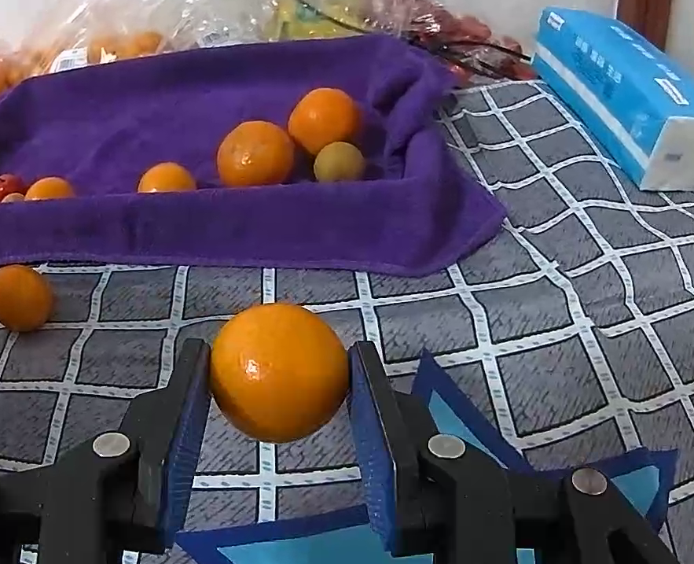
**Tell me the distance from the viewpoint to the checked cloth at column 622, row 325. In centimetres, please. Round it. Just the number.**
19

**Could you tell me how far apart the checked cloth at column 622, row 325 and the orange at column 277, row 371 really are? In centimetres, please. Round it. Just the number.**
16

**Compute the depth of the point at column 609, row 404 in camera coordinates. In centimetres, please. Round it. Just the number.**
16

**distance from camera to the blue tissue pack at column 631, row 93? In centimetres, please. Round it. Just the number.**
24

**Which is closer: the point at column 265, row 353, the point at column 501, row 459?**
point at column 265, row 353

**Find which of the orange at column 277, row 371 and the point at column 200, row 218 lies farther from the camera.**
point at column 200, row 218

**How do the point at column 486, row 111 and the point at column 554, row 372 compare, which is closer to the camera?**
point at column 554, row 372

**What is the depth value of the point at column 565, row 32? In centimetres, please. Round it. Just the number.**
29

